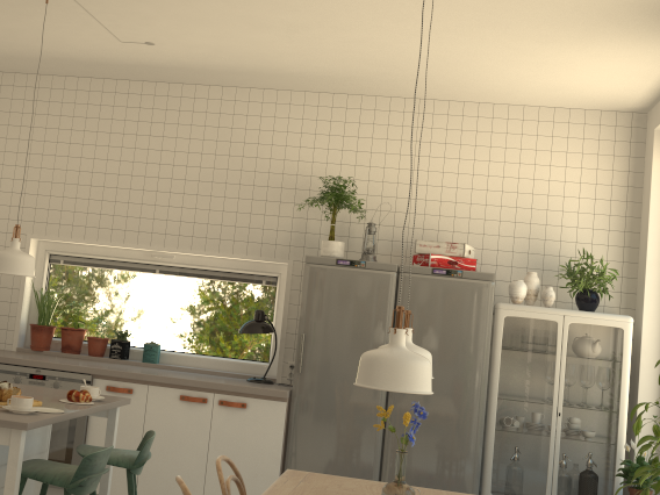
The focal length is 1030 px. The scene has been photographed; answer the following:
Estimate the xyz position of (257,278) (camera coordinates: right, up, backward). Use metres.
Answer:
(-0.50, -0.21, -7.10)

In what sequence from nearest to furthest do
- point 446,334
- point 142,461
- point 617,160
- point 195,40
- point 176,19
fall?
point 142,461
point 176,19
point 195,40
point 446,334
point 617,160

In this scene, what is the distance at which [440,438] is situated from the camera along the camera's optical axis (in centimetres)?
621

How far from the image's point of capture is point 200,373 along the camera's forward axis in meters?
6.91

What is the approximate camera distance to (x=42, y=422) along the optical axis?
4192mm

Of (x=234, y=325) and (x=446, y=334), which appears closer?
(x=446, y=334)

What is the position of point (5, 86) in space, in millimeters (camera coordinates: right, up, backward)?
(-2334, 1155, -7200)

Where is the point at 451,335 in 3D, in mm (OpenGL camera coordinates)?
(714, -517, -6250)

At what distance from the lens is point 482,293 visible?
20.5ft

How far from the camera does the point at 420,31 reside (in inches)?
209

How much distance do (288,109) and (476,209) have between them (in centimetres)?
142

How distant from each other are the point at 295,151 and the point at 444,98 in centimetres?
105

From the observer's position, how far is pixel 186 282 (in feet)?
23.4

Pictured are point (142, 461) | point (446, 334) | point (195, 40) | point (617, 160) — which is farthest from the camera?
point (617, 160)

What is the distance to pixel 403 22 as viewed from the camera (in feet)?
16.9

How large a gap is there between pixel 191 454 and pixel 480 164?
2.62m

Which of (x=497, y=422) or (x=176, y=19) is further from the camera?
(x=497, y=422)

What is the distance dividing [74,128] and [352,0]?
2979mm

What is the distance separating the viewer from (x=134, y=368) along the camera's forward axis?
6.66 metres

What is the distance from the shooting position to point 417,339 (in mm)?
6267

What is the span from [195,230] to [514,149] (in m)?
2.18

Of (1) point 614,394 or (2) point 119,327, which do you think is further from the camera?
(2) point 119,327

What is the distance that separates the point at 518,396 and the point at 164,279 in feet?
8.27
